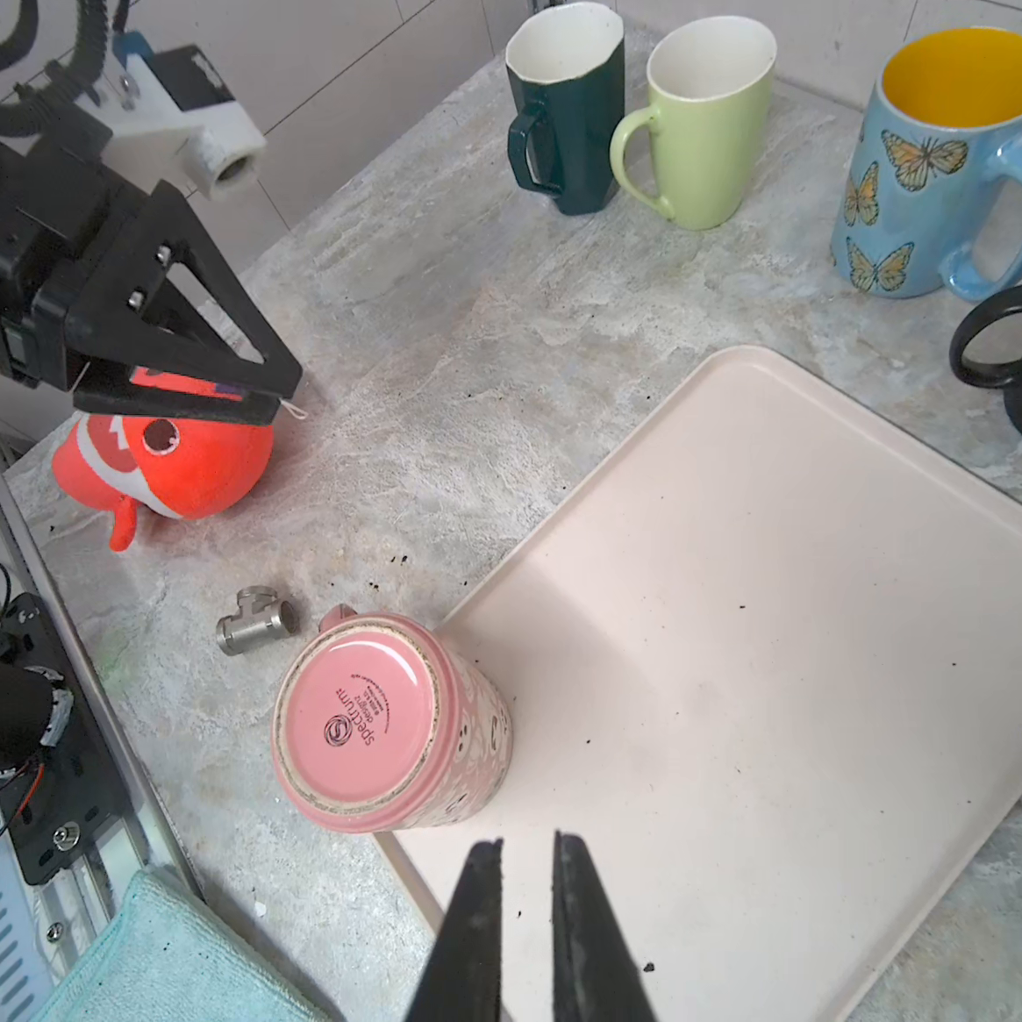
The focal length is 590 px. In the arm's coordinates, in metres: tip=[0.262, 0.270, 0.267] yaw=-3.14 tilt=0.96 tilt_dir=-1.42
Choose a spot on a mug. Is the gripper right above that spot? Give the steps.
Mug: pixel (388, 726)
Where the gripper would land: (618, 870)
Error right in the picture ≈ -0.085 m
Error up in the picture ≈ 0.051 m
Picture right, in the arm's axes = (cos(yaw), sin(yaw)) = (cos(-3.14), sin(-3.14)) = (-1.000, -0.002)
Picture up, in the arm's axes = (-sin(yaw), cos(yaw)) = (0.002, -1.000)
Move = error right * picture right + error up * picture up = -0.085 * (-1.000, -0.002) + 0.051 * (0.002, -1.000) = (0.085, -0.051) m
Goal = tip + move = (0.262, 0.270) + (0.085, -0.051) = (0.347, 0.219) m
Distance to move = sqrt(0.085^2 + (-0.051)^2) = 0.099 m
Lined up (within 0.02 m)? 0.099 >= 0.02, so no
